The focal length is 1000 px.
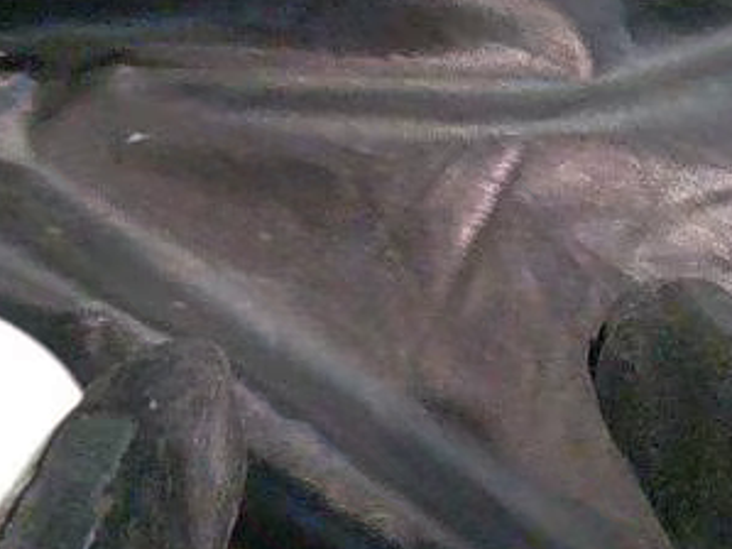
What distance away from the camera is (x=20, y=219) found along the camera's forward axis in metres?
0.14

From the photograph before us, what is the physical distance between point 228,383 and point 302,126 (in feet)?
0.26

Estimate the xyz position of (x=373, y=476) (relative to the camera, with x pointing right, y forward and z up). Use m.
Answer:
(0.001, 0.130, -0.026)

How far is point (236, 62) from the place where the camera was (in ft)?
0.55

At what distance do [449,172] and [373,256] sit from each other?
0.067 ft

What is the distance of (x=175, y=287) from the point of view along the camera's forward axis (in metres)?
0.14

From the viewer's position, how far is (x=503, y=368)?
0.477ft

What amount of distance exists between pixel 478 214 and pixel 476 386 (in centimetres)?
2.9

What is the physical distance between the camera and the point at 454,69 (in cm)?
17.4

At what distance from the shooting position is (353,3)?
17.8cm

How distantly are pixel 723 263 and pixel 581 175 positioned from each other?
0.03 m

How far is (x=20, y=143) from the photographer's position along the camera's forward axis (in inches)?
6.10

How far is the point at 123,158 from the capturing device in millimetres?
156

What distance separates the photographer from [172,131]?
161 millimetres

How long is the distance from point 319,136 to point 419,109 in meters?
0.02

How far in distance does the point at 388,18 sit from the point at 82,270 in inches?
2.86

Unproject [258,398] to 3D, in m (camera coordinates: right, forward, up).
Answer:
(-0.014, 0.135, -0.017)

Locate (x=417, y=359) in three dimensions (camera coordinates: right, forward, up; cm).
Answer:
(0.8, 14.4, -1.2)
